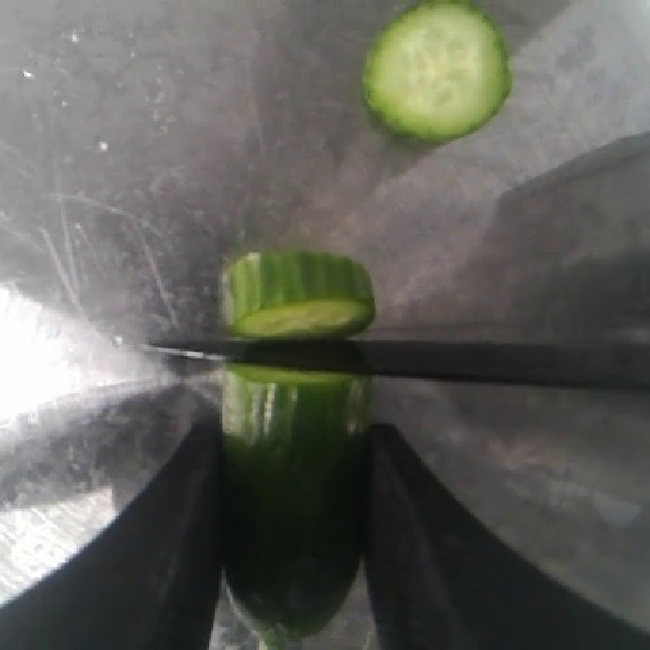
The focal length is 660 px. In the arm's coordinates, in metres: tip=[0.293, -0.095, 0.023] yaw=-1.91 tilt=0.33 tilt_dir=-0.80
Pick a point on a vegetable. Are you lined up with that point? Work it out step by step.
Vegetable: at (294, 516)
Going straight down, the gripper lands at: (293, 472)
Gap right in the image ≈ -0.003 m
Gap up in the image ≈ -0.001 m
Image right, in the arm's axes = (cos(yaw), sin(yaw)) = (cos(-1.91), sin(-1.91)) = (-0.333, -0.943)
Image up, in the arm's axes = (-sin(yaw), cos(yaw)) = (0.943, -0.333)
Move = gap right × image right + gap up × image up = -0.003 × (-0.333, -0.943) + (-0.001) × (0.943, -0.333) = (0.000, 0.003) m
Target = tip + move = (0.293, -0.095) + (0.000, 0.003) = (0.293, -0.092) m
Length of the move = √(0.000² + 0.003²) = 0.003 m
Lined up (within 0.02 m)? 0.003 < 0.02, so yes
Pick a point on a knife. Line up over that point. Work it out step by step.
Knife: at (488, 362)
Going straight down, the gripper lands at: (293, 472)
Gap right in the image ≈ 0.038 m
Gap up in the image ≈ 0.018 m
Image right, in the arm's axes = (cos(yaw), sin(yaw)) = (cos(-1.91), sin(-1.91)) = (-0.333, -0.943)
Image up, in the arm's axes = (-sin(yaw), cos(yaw)) = (0.943, -0.333)
Move = gap right × image right + gap up × image up = 0.038 × (-0.333, -0.943) + 0.018 × (0.943, -0.333) = (0.004, -0.042) m
Target = tip + move = (0.293, -0.095) + (0.004, -0.042) = (0.297, -0.137) m
Length of the move = √(0.004² + (-0.042)²) = 0.042 m
Lined up before moving (within 0.02 m)? 0.042 ≥ 0.02, so no
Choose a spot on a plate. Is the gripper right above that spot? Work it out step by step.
Plate: at (15, 203)
Going straight down, the gripper lands at: (293, 472)
Gap right in the image ≈ -0.047 m
Gap up in the image ≈ 0.047 m
Image right, in the arm's axes = (cos(yaw), sin(yaw)) = (cos(-1.91), sin(-1.91)) = (-0.333, -0.943)
Image up, in the arm's axes = (-sin(yaw), cos(yaw)) = (0.943, -0.333)
Move = gap right × image right + gap up × image up = -0.047 × (-0.333, -0.943) + 0.047 × (0.943, -0.333) = (0.060, 0.029) m
Target = tip + move = (0.293, -0.095) + (0.060, 0.029) = (0.353, -0.066) m
Length of the move = √(0.060² + 0.029²) = 0.067 m
Lined up (within 0.02 m)? 0.067 ≥ 0.02, so no
